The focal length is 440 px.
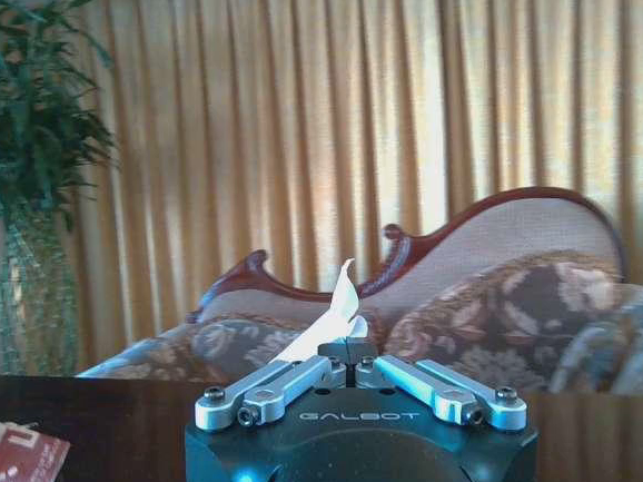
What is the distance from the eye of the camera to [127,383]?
24.76 inches

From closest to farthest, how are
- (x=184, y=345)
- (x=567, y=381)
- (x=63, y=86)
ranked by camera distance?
1. (x=567, y=381)
2. (x=184, y=345)
3. (x=63, y=86)

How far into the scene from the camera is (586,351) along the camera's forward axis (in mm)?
1040

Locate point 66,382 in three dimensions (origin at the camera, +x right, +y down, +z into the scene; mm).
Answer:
(-381, 212, 642)

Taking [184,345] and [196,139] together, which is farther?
[196,139]

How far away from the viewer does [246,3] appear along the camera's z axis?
232.1 centimetres

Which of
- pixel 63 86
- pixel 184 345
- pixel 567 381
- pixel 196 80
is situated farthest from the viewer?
pixel 196 80

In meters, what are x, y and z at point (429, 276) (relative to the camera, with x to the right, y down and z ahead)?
(0.407, 0.134, 1.630)

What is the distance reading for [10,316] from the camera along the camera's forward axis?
189.3 cm

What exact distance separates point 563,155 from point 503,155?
0.27 metres

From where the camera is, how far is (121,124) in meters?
2.53

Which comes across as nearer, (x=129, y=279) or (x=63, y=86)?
(x=63, y=86)

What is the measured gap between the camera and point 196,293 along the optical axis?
2.52 metres

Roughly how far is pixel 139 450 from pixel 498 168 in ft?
6.87

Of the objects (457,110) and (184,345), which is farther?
(457,110)

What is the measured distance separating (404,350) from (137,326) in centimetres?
181.6

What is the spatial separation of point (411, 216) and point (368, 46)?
881 millimetres

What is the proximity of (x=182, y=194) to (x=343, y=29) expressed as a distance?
123.5 centimetres

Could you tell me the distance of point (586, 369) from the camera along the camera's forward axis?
1.00 meters

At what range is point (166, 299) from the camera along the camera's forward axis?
8.357 feet

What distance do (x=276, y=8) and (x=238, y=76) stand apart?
0.40 m

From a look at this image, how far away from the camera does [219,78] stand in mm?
2384

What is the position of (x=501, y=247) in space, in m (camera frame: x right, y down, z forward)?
(0.637, 0.024, 1.539)
